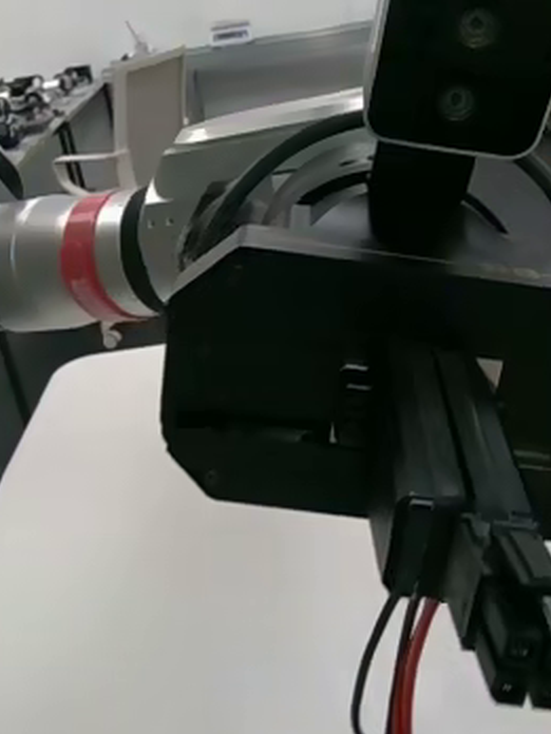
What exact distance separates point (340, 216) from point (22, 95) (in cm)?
394.1

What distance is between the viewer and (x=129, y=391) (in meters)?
1.04

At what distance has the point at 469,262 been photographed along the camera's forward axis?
0.634ft

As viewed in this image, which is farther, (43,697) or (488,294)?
(43,697)

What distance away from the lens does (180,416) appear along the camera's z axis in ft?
0.67

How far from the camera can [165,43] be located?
4.94m

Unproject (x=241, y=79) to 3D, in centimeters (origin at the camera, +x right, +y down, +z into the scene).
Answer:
(-20.2, -173.8, 493.8)

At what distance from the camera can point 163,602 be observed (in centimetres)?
67.4

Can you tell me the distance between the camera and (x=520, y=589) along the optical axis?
107 millimetres

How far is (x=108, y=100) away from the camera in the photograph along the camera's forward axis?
4432mm

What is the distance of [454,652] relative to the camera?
1.892ft

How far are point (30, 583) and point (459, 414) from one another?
0.64 m

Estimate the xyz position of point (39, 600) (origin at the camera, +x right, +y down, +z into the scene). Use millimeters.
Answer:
(-197, 194, 703)

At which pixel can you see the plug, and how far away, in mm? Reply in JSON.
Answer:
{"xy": [526, 650], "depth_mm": 102}

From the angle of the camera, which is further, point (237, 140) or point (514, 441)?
point (237, 140)

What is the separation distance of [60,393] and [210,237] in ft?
2.66

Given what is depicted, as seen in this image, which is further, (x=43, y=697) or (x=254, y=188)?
(x=43, y=697)
